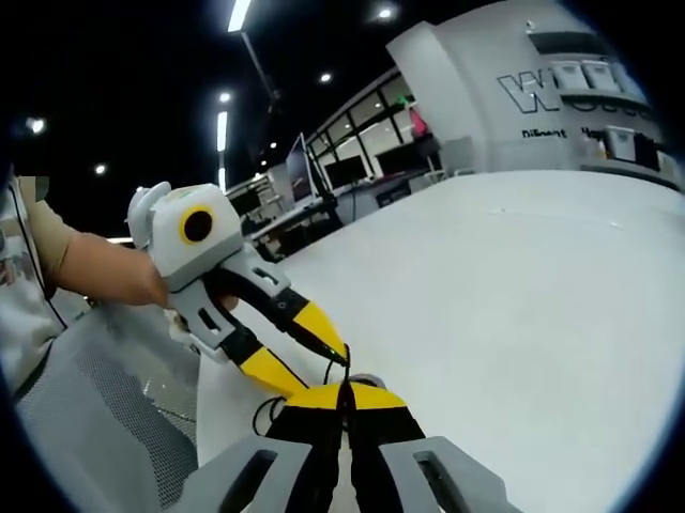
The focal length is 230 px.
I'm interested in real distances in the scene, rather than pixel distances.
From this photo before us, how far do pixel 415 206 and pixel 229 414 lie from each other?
620mm

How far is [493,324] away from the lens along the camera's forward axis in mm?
158

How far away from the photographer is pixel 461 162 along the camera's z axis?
1760mm

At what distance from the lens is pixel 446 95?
1465mm

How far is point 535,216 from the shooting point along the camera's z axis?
28.1 cm

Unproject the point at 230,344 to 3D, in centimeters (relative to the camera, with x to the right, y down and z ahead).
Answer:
(-7.0, 4.5, 12.1)

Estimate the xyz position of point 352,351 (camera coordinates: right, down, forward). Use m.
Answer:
(0.007, 0.075, 0.202)

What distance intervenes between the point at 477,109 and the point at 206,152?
3.61m

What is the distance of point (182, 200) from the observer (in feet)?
0.38

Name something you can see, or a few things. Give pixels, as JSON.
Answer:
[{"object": "rubber ring", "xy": [345, 372]}]

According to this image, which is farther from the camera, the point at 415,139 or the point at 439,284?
the point at 415,139

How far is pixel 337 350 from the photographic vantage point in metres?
0.14

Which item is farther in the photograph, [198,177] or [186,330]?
[198,177]

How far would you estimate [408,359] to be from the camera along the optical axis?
168 mm

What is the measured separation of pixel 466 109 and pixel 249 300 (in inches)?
87.93

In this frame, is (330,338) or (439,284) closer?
(330,338)

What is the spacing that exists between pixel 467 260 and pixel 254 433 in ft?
0.99

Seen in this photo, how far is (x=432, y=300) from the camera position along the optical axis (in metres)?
0.22
